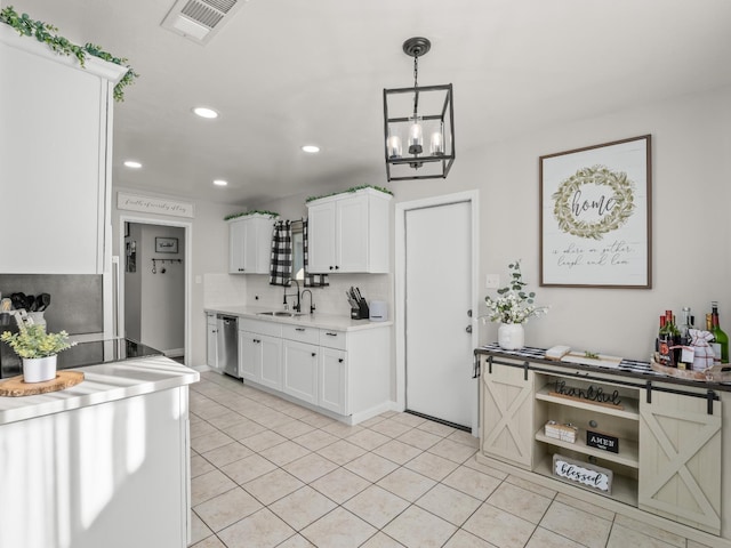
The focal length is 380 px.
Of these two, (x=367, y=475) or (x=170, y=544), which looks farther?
(x=367, y=475)

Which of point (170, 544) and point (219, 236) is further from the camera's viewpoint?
point (219, 236)

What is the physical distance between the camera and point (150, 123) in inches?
108

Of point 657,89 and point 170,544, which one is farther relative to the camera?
point 657,89

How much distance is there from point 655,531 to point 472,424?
1386 millimetres

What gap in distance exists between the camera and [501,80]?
84.9 inches

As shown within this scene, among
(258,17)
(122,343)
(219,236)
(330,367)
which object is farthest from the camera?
(219,236)

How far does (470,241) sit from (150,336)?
5.44 meters

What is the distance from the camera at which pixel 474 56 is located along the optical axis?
1.91 m

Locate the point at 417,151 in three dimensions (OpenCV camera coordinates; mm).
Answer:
(219, -517, 1611)

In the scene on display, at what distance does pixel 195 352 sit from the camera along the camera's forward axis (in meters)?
5.28

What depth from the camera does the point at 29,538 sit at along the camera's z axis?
1.33m

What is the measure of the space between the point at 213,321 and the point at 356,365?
8.77ft

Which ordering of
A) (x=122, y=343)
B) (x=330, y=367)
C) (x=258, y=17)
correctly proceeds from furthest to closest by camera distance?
(x=330, y=367) → (x=122, y=343) → (x=258, y=17)

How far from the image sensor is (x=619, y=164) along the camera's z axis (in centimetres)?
255

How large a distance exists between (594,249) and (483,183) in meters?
1.02

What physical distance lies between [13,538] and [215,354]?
13.2ft

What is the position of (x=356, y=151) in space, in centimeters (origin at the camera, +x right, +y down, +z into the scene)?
(-8, -108, 338)

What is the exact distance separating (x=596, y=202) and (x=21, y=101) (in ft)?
10.3

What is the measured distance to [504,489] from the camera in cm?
246

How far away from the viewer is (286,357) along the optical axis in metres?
4.07

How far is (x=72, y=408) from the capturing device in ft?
4.52

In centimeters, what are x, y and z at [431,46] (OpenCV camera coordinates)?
(31, -108, 182)
